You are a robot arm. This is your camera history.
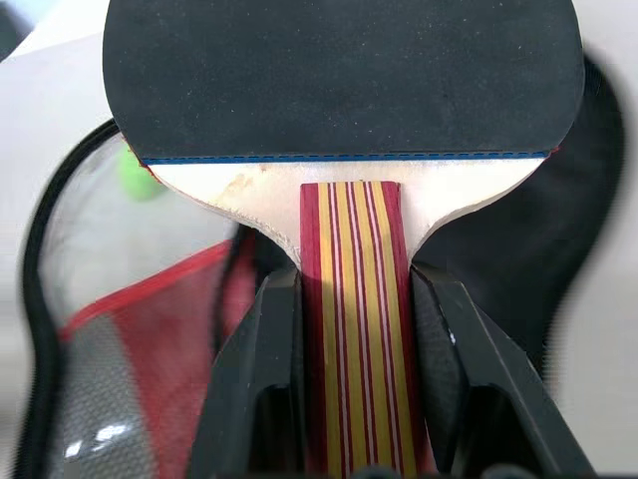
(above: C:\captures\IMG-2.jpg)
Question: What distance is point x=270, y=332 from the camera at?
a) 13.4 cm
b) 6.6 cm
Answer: b

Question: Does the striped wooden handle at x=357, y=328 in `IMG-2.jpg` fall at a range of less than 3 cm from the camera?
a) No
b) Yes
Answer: a

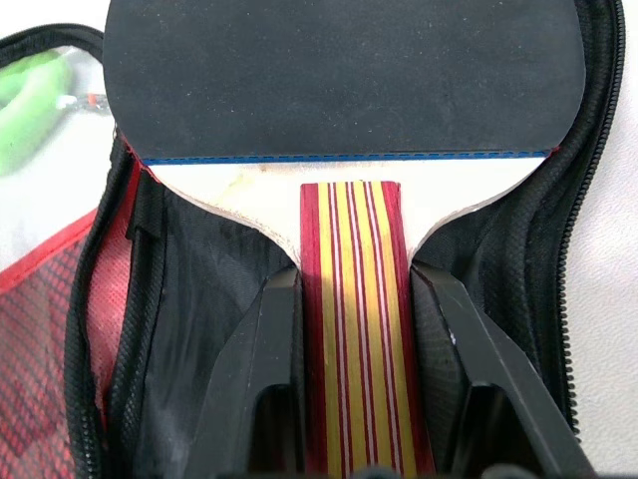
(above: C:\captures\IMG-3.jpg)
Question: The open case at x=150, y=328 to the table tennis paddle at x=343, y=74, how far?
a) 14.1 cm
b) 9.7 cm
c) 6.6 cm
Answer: b

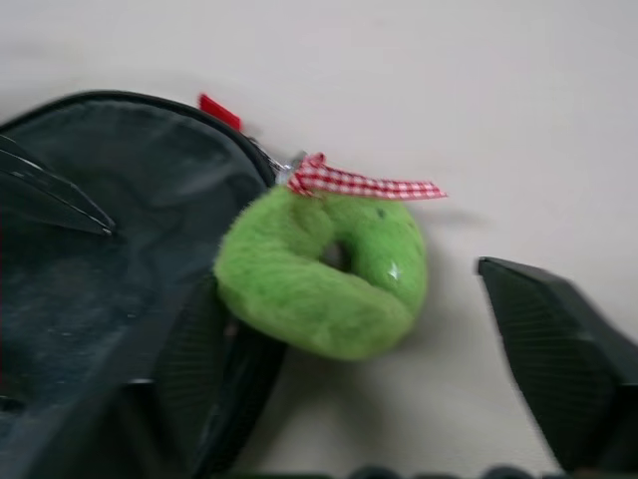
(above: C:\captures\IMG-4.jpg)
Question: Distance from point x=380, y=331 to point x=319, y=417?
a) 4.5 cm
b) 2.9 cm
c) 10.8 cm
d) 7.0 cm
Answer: a

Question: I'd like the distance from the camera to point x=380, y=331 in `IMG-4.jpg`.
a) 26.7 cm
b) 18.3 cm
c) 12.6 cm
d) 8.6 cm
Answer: d

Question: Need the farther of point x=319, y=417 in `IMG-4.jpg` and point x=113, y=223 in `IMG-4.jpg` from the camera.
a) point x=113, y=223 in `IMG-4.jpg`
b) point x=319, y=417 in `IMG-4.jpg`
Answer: a

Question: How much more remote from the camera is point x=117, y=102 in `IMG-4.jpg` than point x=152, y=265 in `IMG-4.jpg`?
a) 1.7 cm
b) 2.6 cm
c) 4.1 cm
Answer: c

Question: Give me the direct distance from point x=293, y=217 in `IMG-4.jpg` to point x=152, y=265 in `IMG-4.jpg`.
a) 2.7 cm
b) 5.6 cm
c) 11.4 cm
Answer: b

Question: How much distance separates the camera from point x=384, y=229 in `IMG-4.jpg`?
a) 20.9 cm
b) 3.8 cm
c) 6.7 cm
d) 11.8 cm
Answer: d

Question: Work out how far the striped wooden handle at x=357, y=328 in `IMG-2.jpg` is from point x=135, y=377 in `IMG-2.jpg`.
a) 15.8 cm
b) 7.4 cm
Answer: a

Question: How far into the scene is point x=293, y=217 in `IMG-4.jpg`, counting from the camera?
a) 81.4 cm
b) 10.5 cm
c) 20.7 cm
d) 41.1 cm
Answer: b

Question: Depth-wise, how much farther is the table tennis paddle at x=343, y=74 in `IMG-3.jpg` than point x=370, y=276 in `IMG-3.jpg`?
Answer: 2.6 cm

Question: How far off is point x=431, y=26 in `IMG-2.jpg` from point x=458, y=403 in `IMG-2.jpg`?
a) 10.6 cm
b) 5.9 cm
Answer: a

